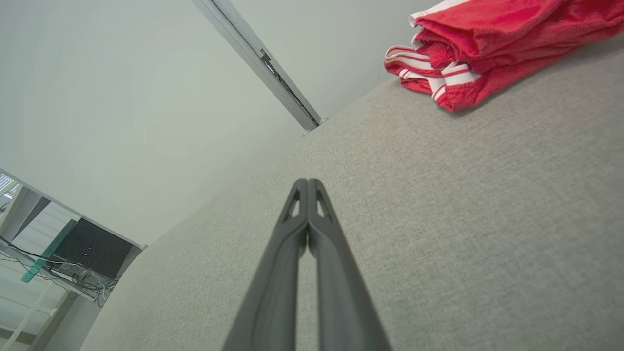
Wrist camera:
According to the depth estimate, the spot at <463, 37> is 217 mm from the camera.
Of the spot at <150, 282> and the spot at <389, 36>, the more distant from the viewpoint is the spot at <389, 36>.
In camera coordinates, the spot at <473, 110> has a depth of 234 mm.
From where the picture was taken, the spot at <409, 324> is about 155 mm away.
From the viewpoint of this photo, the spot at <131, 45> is 605 mm away.
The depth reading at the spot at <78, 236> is 1696 mm.
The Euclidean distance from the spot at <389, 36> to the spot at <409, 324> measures 653 mm.
